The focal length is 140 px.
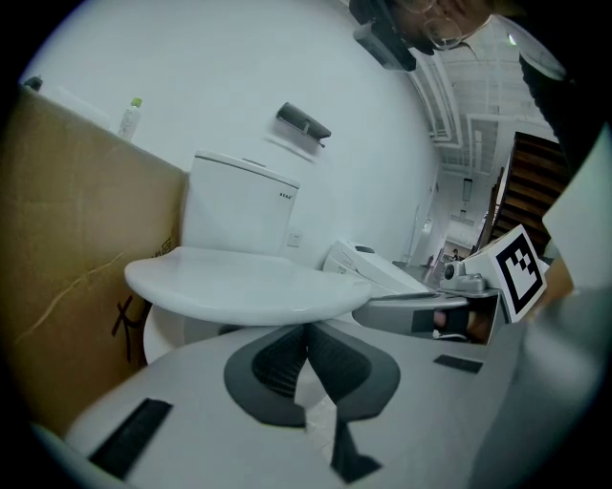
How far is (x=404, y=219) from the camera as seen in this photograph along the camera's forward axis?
1656 millimetres

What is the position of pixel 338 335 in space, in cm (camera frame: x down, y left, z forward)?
(5.2, -1.9, 7.3)

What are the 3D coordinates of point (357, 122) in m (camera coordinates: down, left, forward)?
(-0.860, -0.376, 0.804)

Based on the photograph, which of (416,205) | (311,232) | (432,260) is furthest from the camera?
(432,260)

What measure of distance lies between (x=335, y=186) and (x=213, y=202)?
0.745 metres

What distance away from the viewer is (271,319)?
0.082 meters

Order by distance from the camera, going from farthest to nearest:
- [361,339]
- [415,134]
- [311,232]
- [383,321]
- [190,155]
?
[415,134] → [311,232] → [190,155] → [383,321] → [361,339]

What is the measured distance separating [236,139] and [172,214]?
44.0 cm

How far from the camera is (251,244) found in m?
0.478

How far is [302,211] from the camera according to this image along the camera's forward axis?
83.4 centimetres

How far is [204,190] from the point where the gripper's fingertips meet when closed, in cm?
43.3

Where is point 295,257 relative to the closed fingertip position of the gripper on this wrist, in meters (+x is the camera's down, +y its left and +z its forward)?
(0.029, 0.058, 0.811)

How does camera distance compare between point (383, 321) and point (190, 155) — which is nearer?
point (383, 321)

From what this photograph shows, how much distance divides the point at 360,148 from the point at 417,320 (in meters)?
1.148

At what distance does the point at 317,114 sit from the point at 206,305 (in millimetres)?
987

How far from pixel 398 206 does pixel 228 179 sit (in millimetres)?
1699

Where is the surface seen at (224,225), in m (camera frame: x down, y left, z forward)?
(-0.058, 0.245, 0.412)

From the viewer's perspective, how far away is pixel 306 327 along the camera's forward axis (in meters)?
0.093

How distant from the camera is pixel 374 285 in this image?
26.89 inches

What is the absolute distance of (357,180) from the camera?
3.223ft

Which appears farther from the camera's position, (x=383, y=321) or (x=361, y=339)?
(x=383, y=321)

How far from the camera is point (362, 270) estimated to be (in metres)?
0.736

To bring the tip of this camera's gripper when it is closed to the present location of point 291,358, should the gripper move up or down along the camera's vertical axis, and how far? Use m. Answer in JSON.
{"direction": "down", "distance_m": 0.020}

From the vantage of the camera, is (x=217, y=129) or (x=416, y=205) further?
(x=416, y=205)

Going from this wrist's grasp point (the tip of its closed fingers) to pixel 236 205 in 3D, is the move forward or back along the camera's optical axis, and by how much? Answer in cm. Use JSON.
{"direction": "forward", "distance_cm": 30.3}

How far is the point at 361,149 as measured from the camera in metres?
0.906

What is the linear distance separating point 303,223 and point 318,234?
152 mm
